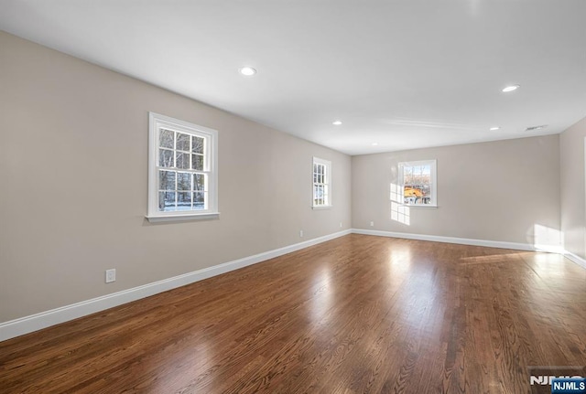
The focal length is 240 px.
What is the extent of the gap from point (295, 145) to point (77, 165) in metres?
3.88

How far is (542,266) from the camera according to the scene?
13.7ft

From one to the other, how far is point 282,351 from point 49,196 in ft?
8.38

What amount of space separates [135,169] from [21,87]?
111 cm

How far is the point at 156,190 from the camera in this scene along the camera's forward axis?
306 cm

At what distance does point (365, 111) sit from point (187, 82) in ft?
8.63

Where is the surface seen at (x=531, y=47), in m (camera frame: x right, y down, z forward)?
(2.16, -1.36, 2.20)

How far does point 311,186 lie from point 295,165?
802mm

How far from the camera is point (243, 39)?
2.14m

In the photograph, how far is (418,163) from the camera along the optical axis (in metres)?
6.75

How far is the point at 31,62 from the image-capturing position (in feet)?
7.23

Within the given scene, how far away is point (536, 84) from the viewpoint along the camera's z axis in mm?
2922

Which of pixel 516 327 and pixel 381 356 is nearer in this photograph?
pixel 381 356

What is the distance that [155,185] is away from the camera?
3049 millimetres

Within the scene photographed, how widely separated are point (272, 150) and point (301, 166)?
3.48 feet

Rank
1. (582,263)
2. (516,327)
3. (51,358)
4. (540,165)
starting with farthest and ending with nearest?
(540,165) → (582,263) → (516,327) → (51,358)

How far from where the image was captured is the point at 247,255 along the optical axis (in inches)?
169

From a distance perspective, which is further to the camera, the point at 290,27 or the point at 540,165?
the point at 540,165

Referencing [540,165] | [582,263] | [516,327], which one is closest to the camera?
[516,327]

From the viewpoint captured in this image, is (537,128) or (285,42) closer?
(285,42)

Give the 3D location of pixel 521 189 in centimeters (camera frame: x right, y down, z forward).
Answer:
(518, -17, 550)

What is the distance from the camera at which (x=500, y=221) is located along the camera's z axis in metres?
5.71

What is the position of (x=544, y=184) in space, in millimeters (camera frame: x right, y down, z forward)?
(5449, -278, 5262)
